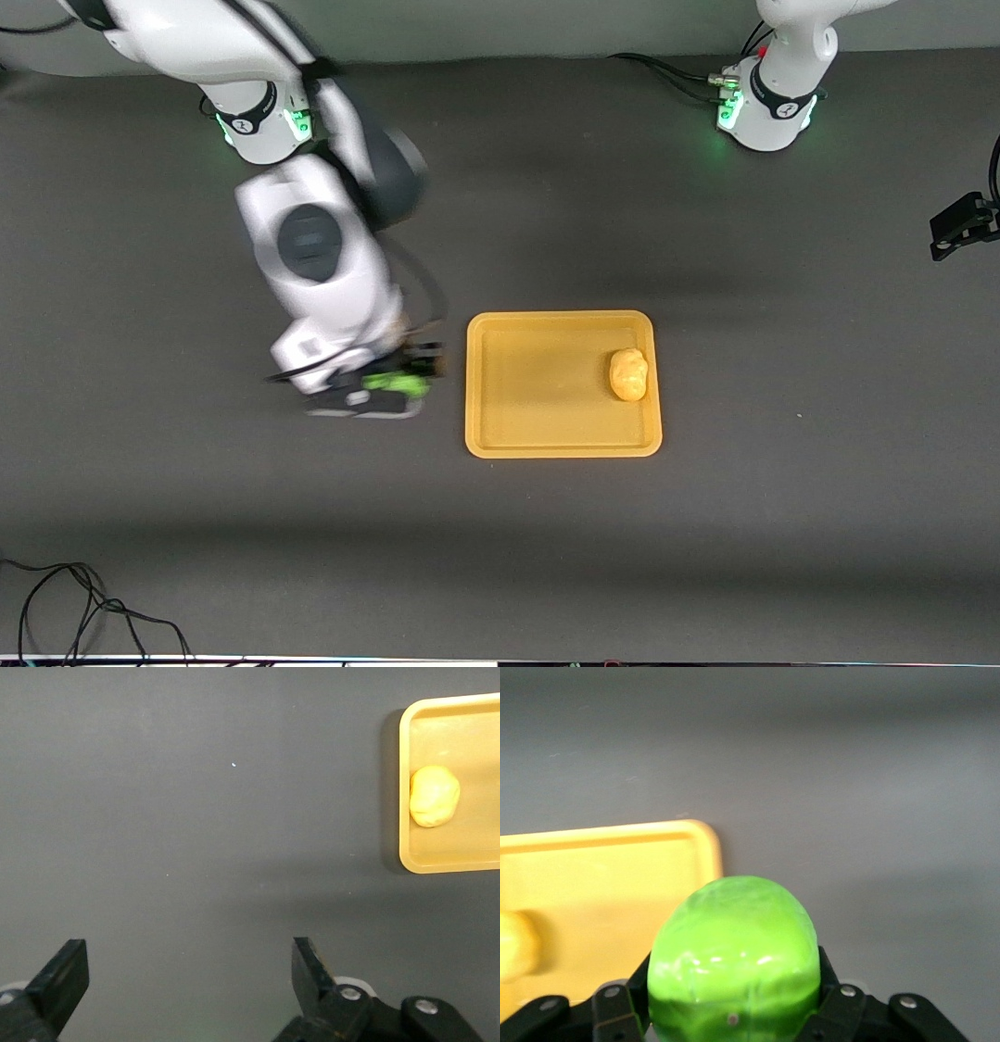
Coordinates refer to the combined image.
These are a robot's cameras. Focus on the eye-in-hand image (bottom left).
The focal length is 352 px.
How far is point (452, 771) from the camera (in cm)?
54.7
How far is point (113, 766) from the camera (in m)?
0.577
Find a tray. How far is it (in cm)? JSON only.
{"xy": [450, 866], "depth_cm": 54.7}
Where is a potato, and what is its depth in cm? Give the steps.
Position in the image: (435, 796)
Opposite edges: (435, 766), (435, 826)
Size in pixels = 826 - 766 = 60 px
Actual size ≈ 9.0 cm
Distance = focal length · actual size / size in pixels = 352 · 9.0 / 60 = 52.8 cm
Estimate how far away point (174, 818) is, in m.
0.585
